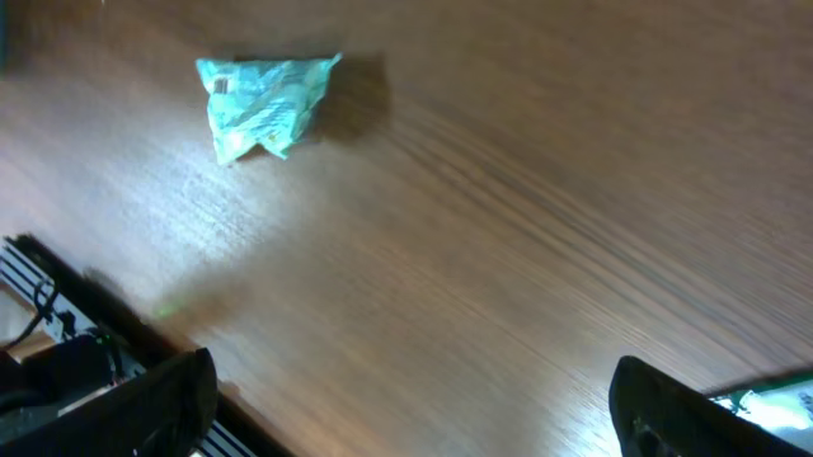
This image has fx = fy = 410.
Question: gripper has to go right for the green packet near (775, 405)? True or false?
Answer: true

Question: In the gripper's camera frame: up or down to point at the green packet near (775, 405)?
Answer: down

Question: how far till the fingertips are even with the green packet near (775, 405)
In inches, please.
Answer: approx. 4.1in

